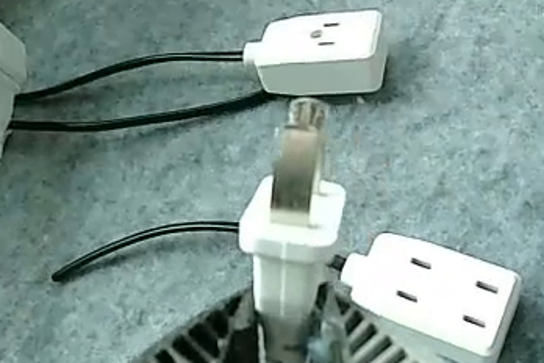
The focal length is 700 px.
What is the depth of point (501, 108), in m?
0.27
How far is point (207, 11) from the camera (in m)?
0.33
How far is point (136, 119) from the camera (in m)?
0.30
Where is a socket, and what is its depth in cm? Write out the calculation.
Position in the image: (440, 296)
Endpoints: (345, 261), (508, 326)
Size in pixels = sqrt((508 - 345)^2 + (326 - 261)^2) = 175 px
Physical size: about 5.7 cm
Distance = focal length * physical size / size in pixels = 700 * 5.7 / 175 = 22.8 cm
